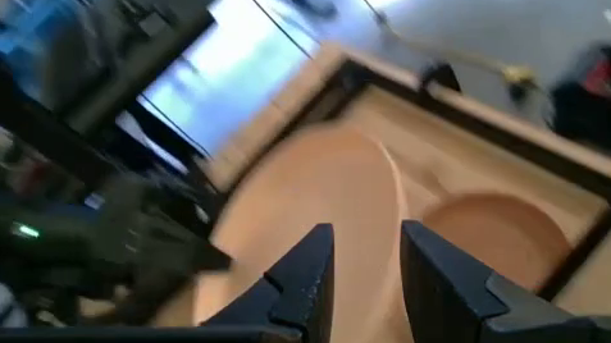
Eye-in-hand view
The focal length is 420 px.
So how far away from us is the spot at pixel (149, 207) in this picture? 300 millimetres
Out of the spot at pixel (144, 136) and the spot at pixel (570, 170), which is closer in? the spot at pixel (570, 170)
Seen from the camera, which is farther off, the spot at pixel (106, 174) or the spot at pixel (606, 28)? the spot at pixel (606, 28)
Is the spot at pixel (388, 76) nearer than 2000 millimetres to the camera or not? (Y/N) Y
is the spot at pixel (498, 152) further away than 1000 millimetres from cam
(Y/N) N
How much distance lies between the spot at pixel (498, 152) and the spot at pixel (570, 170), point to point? 86 millimetres
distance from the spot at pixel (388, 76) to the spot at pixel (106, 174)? 433 millimetres
